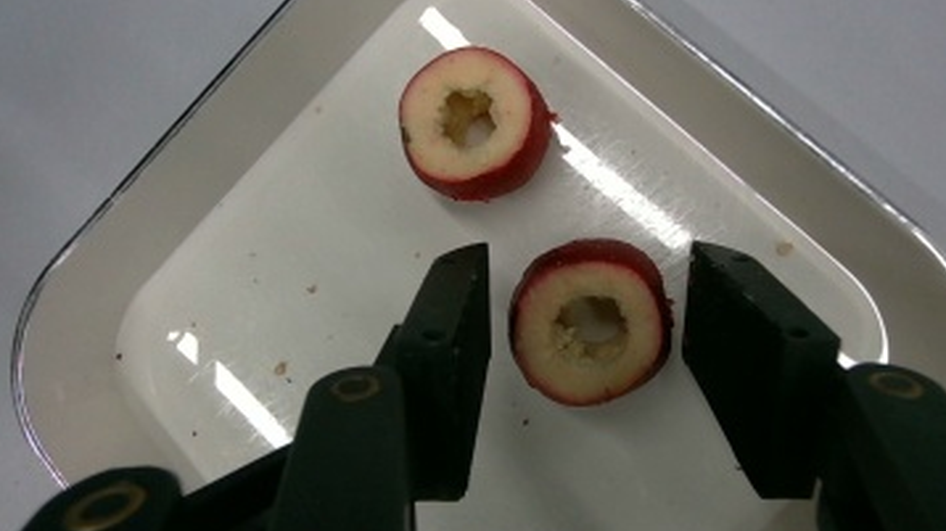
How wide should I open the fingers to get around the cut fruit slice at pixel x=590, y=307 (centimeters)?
3
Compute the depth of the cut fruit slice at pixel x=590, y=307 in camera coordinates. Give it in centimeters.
10
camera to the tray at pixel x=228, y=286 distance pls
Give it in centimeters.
13
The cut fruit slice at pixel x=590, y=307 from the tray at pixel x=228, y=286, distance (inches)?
3
